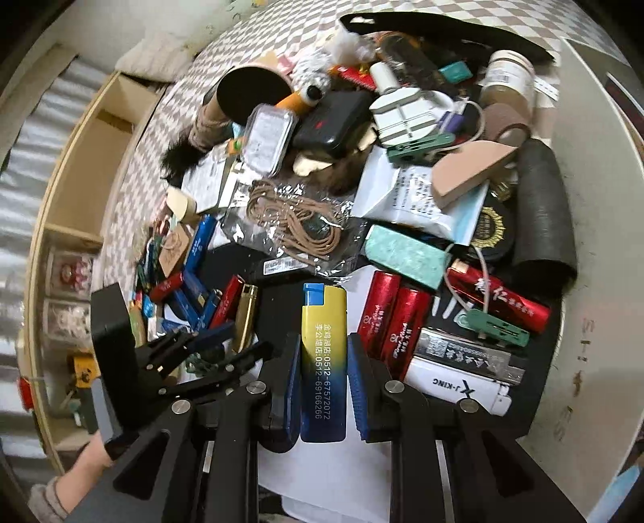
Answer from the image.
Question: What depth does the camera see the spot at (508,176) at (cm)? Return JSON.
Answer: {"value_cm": 13.5}

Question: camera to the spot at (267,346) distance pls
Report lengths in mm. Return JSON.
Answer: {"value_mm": 203}

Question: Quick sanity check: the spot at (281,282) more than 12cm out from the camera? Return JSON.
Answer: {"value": true}

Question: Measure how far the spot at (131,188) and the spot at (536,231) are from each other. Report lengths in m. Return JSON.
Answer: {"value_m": 0.856}

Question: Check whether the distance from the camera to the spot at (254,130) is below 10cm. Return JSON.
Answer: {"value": false}

